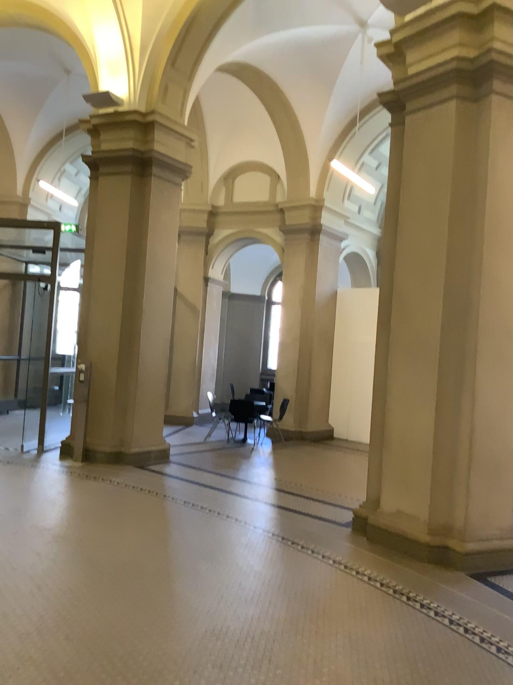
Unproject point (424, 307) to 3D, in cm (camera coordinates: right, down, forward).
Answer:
(149, -24, 500)

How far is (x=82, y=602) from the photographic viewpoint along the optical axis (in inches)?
137

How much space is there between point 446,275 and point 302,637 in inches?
122

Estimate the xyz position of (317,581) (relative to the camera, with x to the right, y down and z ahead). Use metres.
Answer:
(0.45, 1.77, 4.11)

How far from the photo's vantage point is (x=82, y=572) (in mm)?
3916

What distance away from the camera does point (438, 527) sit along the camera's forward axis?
484 centimetres

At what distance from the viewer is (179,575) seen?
13.1ft

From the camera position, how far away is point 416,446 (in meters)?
4.94

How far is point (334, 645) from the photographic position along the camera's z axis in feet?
10.5

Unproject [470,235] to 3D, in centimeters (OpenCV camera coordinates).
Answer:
(182, -84, 482)

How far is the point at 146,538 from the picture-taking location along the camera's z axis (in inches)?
184

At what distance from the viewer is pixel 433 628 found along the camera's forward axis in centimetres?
350

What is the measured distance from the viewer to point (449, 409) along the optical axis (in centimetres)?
482

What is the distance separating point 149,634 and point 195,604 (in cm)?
46
